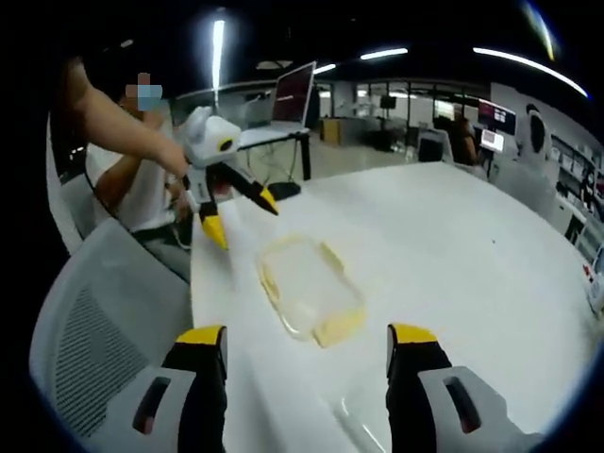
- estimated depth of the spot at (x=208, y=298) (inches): 10
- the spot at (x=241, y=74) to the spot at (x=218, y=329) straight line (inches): 214
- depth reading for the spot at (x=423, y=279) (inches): 10
